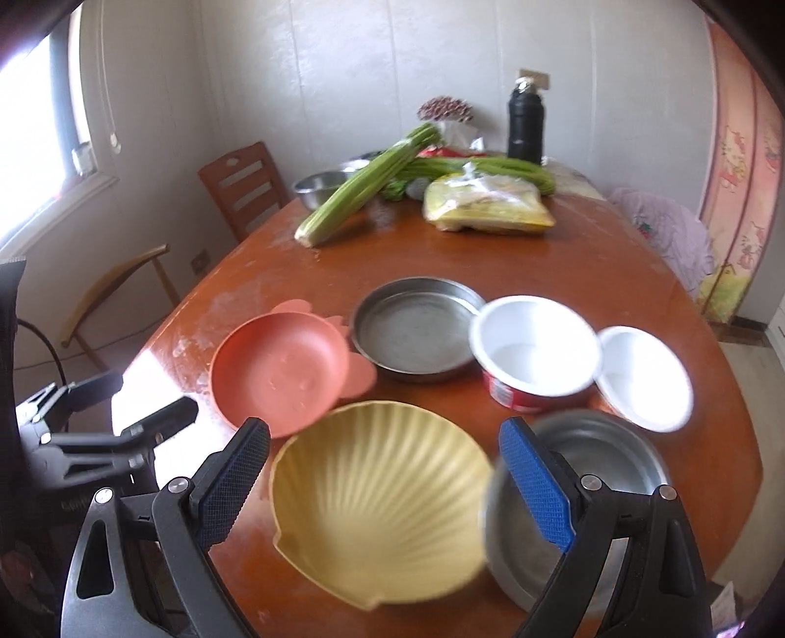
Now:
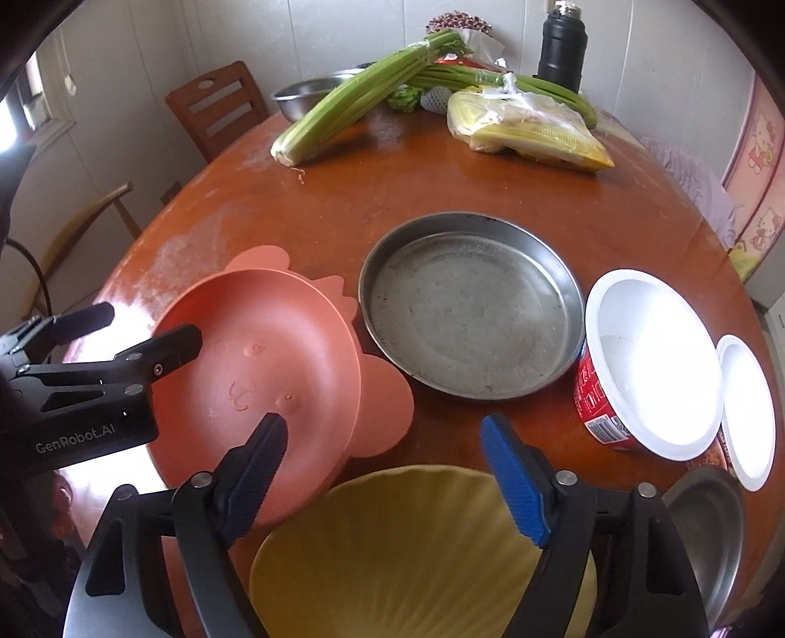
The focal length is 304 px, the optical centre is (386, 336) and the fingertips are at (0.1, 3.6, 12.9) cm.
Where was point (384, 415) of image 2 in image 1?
[359, 380]
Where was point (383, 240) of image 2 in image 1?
[367, 295]
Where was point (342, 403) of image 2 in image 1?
[337, 378]
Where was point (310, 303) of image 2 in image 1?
[323, 329]
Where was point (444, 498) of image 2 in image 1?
[392, 420]
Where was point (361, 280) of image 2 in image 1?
[352, 317]
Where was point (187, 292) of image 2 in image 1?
[242, 326]
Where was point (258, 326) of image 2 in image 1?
[291, 344]
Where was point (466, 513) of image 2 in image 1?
[405, 431]
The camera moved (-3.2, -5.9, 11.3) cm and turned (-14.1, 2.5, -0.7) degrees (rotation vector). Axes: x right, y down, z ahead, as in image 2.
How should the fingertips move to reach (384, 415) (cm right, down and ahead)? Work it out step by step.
Match in image 1: (359, 380)
Lens distortion: small
Corrected for the turn = (359, 380) rotated by (14.1, -2.5, 0.7) degrees = (346, 304)
Disparity in y = 304 - 415 = -111 px
Pixels from centre = 304 - 336 = -32 px
Depth = (focal length * move down - pixels from centre * move ahead) / disparity = (304 * (-5.9) - (-32) * 11.3) / (-111) = (-1793.6 - (-361.6)) / (-111) = -1432 / (-111) = 12.9 cm
Right of the camera = (x - centre x) * depth / focal length = (384 - 386) * 12.9 / 304 = -0.1 cm
Down from the camera = (y - centre y) * depth / focal length = (415 - 336) * 12.9 / 304 = 3.4 cm
Offset = (right, down, depth) - fingertips = (-0.1, 3.4, 12.9) - (0.1, 3.6, 12.9) = (-0.2, -0.2, 0.0) cm
Would the fingertips close on that exact spot? yes
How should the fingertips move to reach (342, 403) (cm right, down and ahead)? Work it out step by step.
Match in image 1: (337, 378)
Lens distortion: small
Corrected for the turn = (337, 378) rotated by (14.1, -2.5, 0.7) degrees = (323, 302)
Disparity in y = 302 - 403 = -101 px
Pixels from centre = 302 - 336 = -34 px
Depth = (focal length * move down - pixels from centre * move ahead) / disparity = (304 * (-5.9) - (-34) * 11.3) / (-101) = (-1793.6 - (-384.2)) / (-101) = -1409.4 / (-101) = 14.0 cm
Right of the camera = (x - centre x) * depth / focal length = (342 - 386) * 14.0 / 304 = -2.0 cm
Down from the camera = (y - centre y) * depth / focal length = (403 - 336) * 14.0 / 304 = 3.1 cm
Offset = (right, down, depth) - fingertips = (-2.0, 3.1, 14.0) - (0.1, 3.6, 12.9) = (-2.1, -0.5, 1.1) cm
Would the fingertips close on that exact spot? maybe
